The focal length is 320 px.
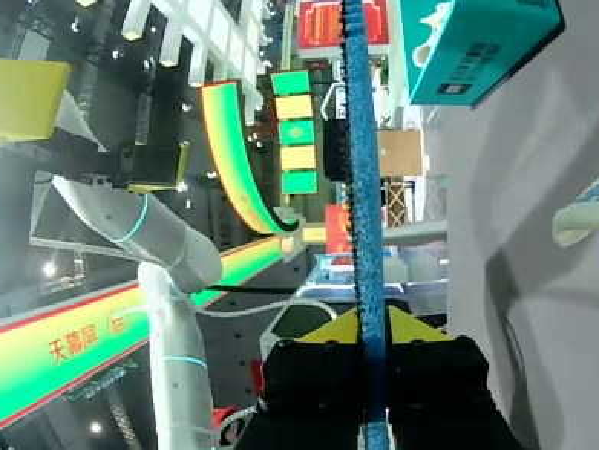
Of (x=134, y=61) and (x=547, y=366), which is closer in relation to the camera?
(x=547, y=366)

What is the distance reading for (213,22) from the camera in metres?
6.61

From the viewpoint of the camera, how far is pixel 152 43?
5414mm

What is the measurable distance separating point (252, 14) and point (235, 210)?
5.12m

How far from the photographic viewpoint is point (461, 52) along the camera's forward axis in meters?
0.35

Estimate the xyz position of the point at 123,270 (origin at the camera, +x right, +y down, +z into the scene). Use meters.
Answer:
(-3.343, 0.898, 5.424)

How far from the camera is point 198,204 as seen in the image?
7.52m

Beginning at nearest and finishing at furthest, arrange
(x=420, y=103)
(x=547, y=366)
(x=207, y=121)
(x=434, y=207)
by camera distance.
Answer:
(x=547, y=366)
(x=420, y=103)
(x=434, y=207)
(x=207, y=121)

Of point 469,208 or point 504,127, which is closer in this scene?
point 504,127

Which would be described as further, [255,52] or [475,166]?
[255,52]

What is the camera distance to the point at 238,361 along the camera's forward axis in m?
7.48

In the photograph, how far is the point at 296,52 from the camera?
24.193 feet

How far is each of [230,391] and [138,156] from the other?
8.48m

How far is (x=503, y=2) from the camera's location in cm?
23.3

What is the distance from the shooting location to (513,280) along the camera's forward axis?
1.430 feet

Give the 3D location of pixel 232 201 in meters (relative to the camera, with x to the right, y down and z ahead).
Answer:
(-1.659, -0.549, 7.831)

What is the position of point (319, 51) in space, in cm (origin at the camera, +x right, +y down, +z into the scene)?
(30.7, -395.8, 671.0)

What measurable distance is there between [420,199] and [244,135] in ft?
14.15

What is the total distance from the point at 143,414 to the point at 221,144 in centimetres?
614.4

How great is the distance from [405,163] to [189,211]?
16.295 ft

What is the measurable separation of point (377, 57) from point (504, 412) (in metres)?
7.53

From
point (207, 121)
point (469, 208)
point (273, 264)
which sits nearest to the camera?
point (469, 208)

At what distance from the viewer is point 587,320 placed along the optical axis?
0.24 meters
